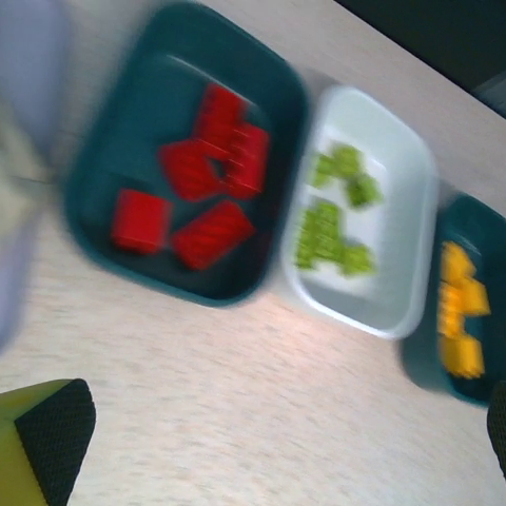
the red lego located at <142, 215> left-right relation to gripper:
left
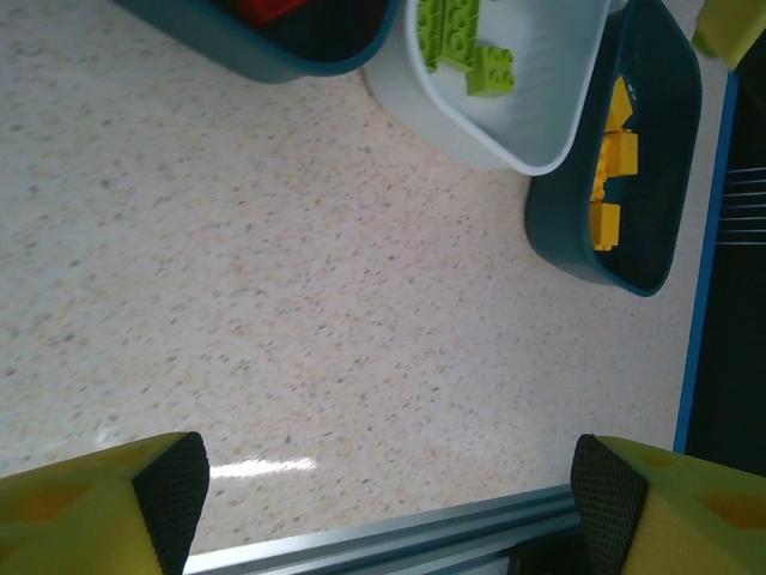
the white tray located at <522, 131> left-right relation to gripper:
right
